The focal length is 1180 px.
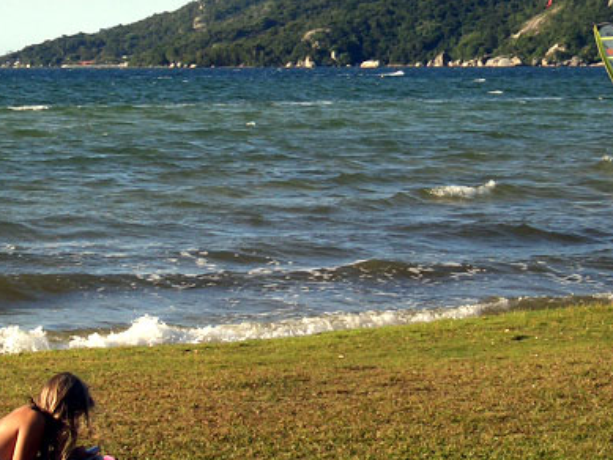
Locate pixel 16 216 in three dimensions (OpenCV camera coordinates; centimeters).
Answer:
(-563, -26, 2284)

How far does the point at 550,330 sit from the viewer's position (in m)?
13.2

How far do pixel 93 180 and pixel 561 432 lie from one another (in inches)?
900

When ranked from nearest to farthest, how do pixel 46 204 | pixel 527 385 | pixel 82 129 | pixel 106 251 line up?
pixel 527 385
pixel 106 251
pixel 46 204
pixel 82 129

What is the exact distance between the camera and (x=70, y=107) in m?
65.3

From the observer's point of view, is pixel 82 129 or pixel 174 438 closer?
pixel 174 438

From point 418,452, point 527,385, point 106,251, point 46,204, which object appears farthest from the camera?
point 46,204

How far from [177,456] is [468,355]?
466 cm

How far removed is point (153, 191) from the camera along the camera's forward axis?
1084 inches

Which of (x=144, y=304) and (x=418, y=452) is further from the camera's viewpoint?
(x=144, y=304)

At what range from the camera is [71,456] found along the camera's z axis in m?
6.99

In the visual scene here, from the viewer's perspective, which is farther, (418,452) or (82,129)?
(82,129)

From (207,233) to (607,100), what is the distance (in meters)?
62.4

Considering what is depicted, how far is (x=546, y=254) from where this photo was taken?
20.0m

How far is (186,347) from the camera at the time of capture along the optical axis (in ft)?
41.3

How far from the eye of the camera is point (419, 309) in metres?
15.6

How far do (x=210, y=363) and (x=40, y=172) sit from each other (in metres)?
21.1

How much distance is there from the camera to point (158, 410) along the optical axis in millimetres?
9024

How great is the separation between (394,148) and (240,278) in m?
23.4

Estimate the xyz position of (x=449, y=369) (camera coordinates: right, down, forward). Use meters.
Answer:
(1.29, 1.26, 10.82)

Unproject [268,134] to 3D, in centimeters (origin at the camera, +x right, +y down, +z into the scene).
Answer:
(-147, -372, 4604)

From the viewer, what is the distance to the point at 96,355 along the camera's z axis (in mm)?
12023

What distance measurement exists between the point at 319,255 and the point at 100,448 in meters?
11.7
